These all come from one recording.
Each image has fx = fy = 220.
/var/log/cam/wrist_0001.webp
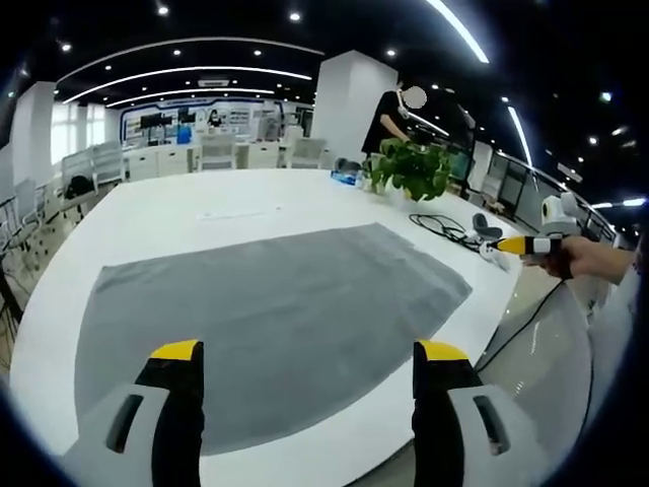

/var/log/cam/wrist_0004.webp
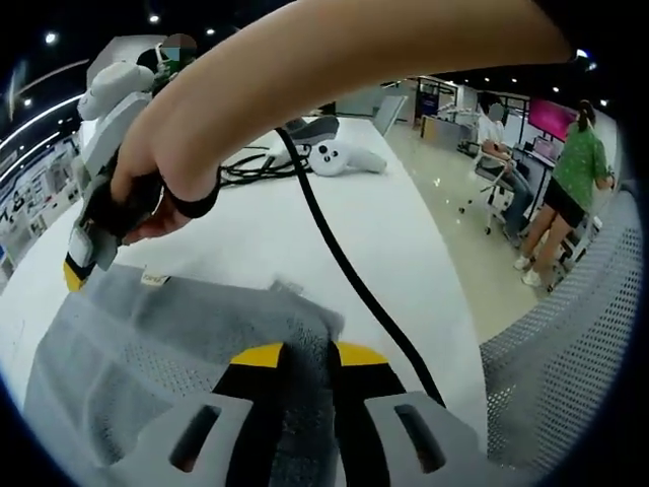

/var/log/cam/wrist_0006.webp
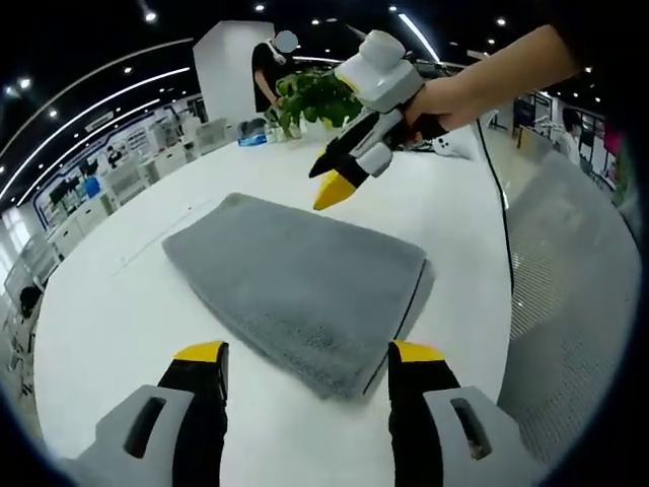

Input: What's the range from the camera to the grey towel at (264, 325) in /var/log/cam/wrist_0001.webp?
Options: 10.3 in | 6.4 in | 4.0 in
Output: 10.3 in
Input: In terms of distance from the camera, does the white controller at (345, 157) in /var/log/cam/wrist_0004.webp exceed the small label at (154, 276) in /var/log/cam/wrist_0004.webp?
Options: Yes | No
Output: Yes
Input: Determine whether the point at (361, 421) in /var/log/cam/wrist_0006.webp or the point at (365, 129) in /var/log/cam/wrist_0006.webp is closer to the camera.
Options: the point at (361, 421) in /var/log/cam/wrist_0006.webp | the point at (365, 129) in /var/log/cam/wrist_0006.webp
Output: the point at (361, 421) in /var/log/cam/wrist_0006.webp
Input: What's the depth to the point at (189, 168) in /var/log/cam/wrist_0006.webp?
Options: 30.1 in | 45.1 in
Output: 30.1 in
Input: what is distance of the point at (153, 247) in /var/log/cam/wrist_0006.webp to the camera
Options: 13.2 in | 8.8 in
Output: 13.2 in
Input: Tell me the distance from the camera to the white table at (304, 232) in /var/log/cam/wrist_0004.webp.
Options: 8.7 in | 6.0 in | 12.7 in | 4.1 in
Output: 8.7 in
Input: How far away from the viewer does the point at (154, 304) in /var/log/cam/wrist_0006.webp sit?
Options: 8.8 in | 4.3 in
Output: 8.8 in
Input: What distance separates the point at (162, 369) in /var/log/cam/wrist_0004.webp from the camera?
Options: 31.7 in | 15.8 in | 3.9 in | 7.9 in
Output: 3.9 in
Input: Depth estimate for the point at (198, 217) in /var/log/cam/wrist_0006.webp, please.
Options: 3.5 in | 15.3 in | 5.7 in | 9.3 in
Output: 15.3 in
